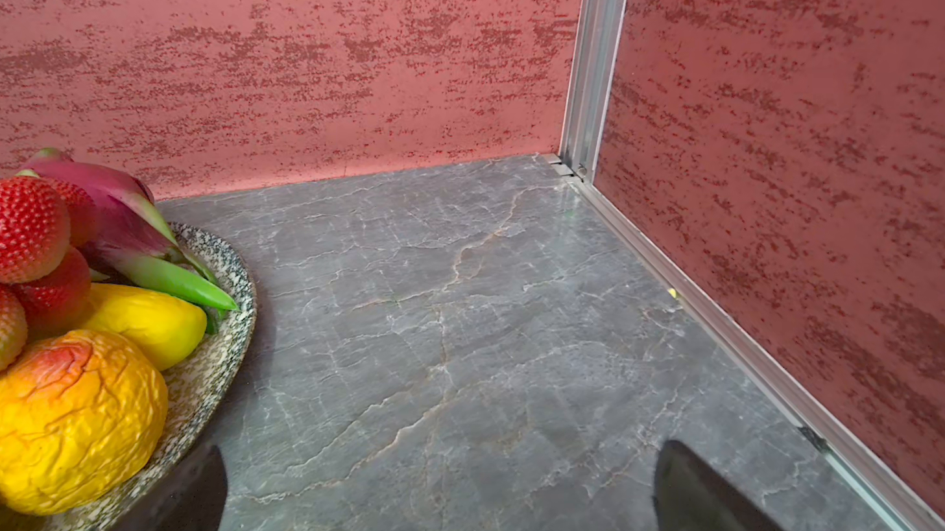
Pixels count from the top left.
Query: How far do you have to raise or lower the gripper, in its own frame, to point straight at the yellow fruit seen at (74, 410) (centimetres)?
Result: Move 5.1 cm down.
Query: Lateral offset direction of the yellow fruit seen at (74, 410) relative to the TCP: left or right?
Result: Left for the yellow fruit seen at (74, 410).
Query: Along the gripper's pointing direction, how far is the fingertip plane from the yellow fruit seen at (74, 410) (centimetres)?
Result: Looks like 6.1 cm.
